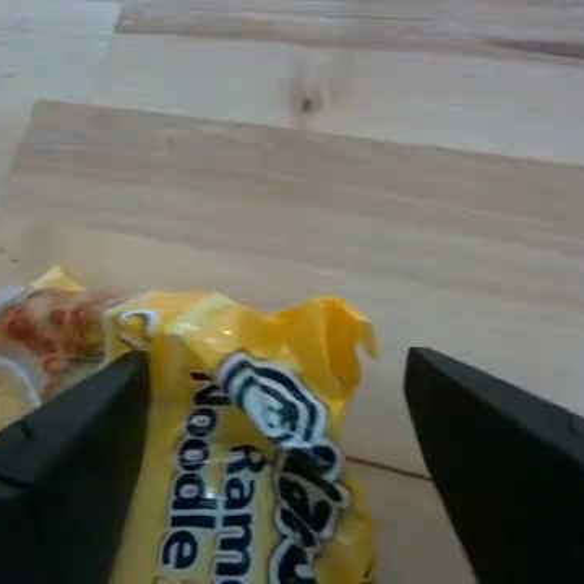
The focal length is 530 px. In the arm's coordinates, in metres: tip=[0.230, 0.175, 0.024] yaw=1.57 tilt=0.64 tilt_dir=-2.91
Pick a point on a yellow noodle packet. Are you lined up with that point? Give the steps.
Yellow noodle packet: pixel (247, 516)
Going straight down, the gripper lands at: (290, 376)
Error right in the image ≈ -0.006 m
Error up in the image ≈ -0.025 m
Image right, in the arm's axes = (cos(yaw), sin(yaw)) = (cos(1.57), sin(1.57)) = (0.001, 1.000)
Image up, in the arm's axes = (-sin(yaw), cos(yaw)) = (-1.000, 0.001)
Move = error right · image right + error up · image up = -0.006 · (0.001, 1.000) + (-0.025) · (-1.000, 0.001) = (0.025, -0.006) m
New position = tip + move = (0.230, 0.175) + (0.025, -0.006) = (0.255, 0.169) m
Distance to move = √(0.025² + (-0.006)²) = 0.026 m
Lined up (within 0.02 m)? 0.026 ≥ 0.02, so no
